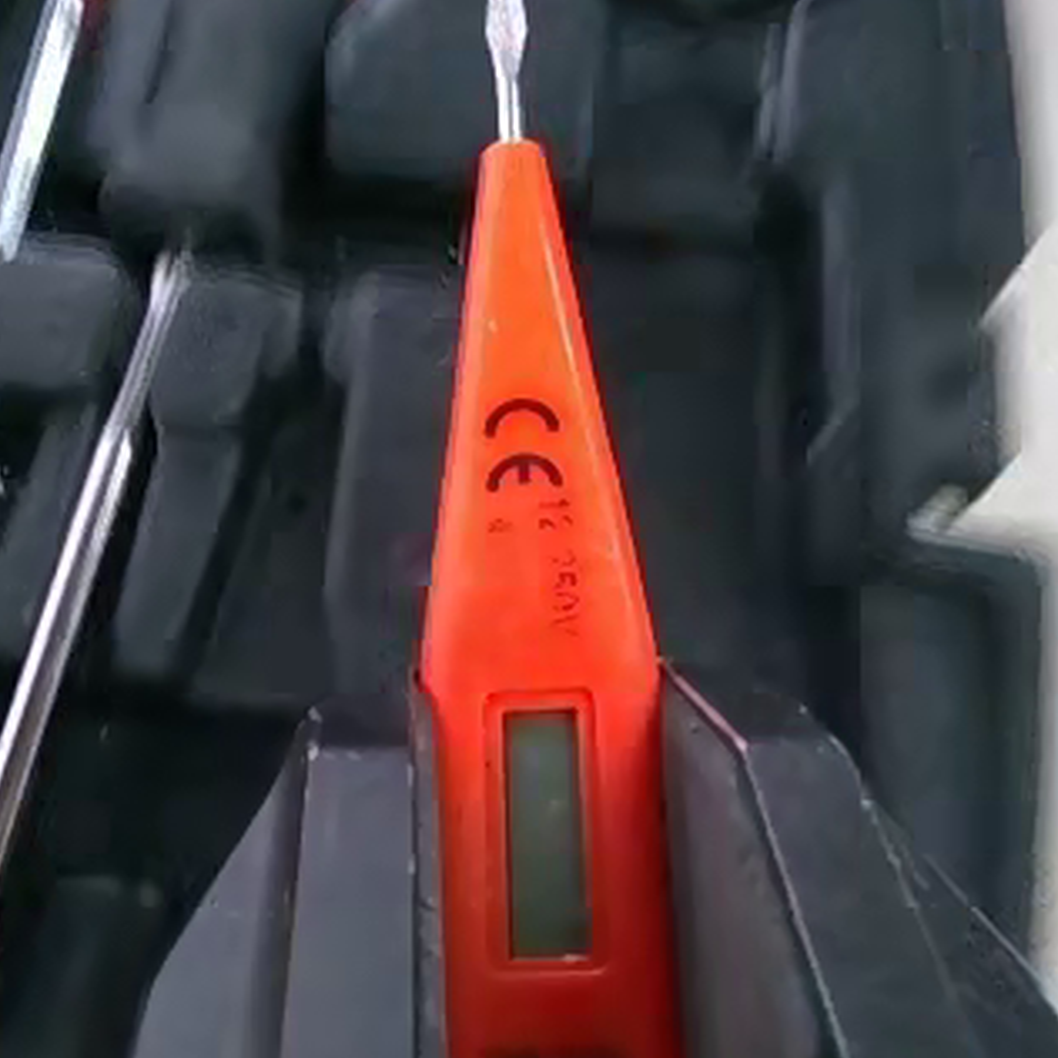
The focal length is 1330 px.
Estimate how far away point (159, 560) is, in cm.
14.4
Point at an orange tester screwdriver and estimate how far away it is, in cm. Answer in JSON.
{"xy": [534, 744], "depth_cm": 8.9}
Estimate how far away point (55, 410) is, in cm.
15.2
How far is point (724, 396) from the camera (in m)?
0.16
